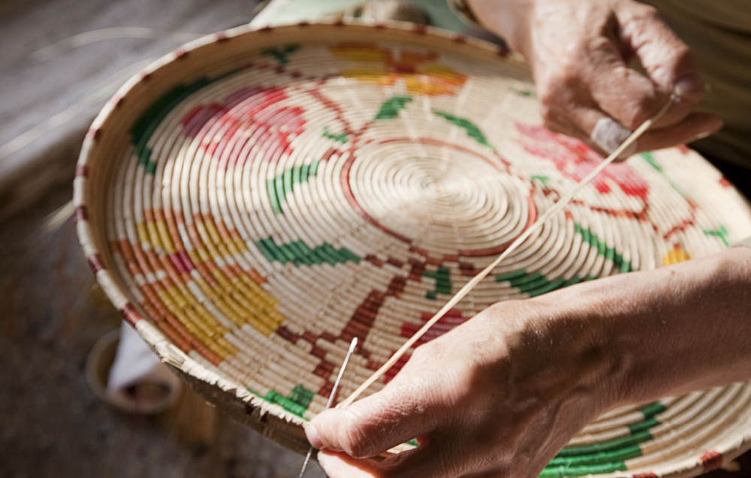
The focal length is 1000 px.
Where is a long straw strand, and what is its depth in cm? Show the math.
Location: (505, 255)
Opposite edges: (336, 406), (673, 99)
Size in pixels = √((673 − 336)² + (406 − 99)²) = 456 px
True size ≈ 25.0 cm
Depth = focal length × true size / size in pixels = 1000 × 25.0 / 456 = 54.8 cm
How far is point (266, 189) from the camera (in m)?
0.583
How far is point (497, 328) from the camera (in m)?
0.470
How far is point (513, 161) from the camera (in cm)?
64.7
